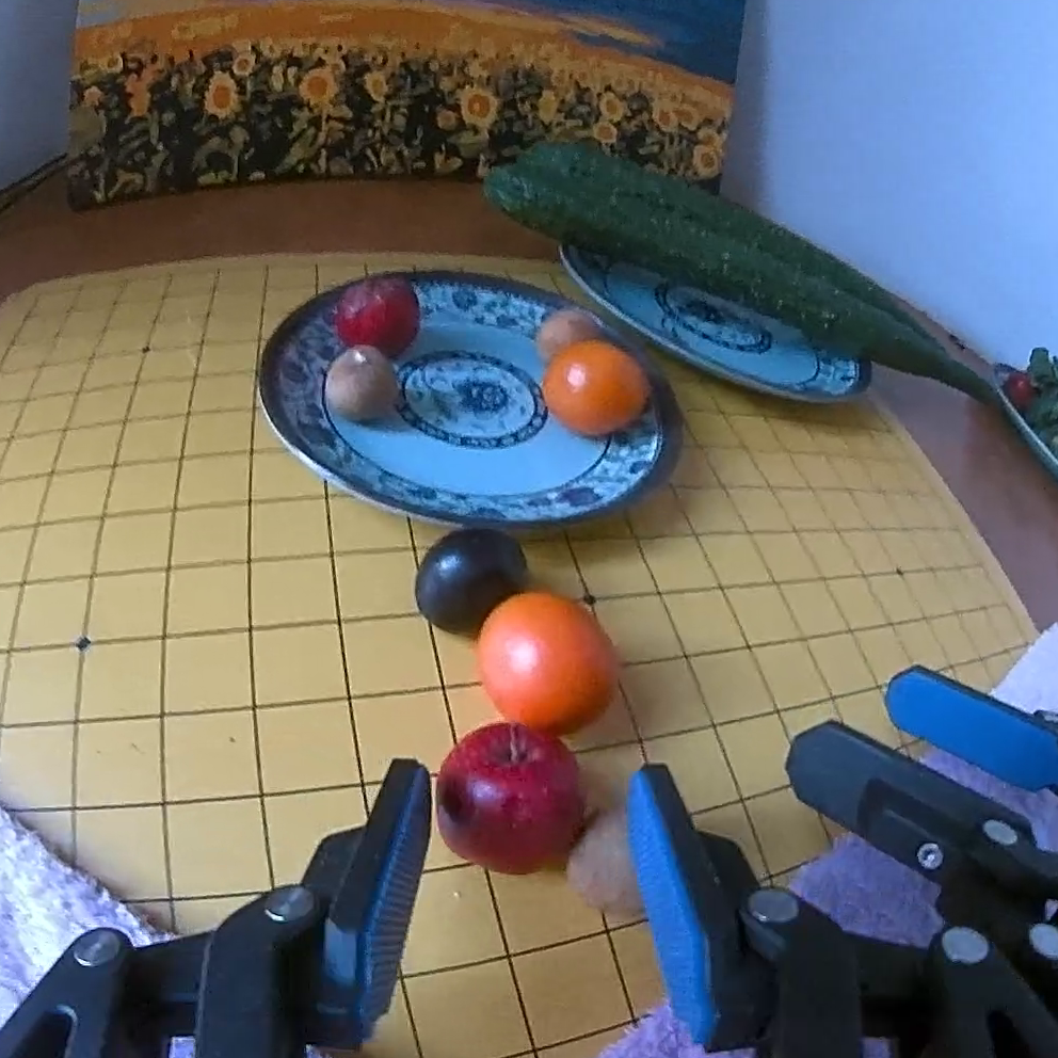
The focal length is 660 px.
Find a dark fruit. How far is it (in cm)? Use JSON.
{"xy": [471, 570], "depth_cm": 15.5}
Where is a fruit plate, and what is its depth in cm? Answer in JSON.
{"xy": [471, 449], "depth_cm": 20.7}
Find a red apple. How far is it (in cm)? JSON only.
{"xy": [507, 796], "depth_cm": 12.0}
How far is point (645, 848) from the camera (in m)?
0.101
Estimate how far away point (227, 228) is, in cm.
28.6
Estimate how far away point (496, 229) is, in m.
0.332
